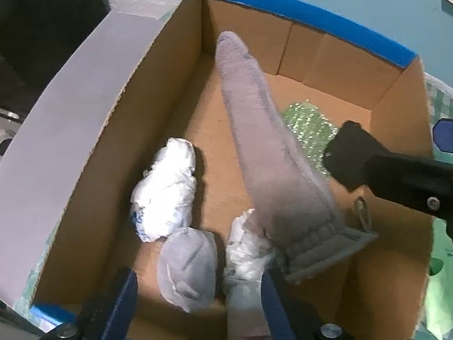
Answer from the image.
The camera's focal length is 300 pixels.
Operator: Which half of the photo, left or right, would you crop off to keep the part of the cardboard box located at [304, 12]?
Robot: left
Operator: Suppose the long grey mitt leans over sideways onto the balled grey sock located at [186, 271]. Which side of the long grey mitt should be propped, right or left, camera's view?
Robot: left
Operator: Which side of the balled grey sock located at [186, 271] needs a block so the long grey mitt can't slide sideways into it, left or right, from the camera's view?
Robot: right
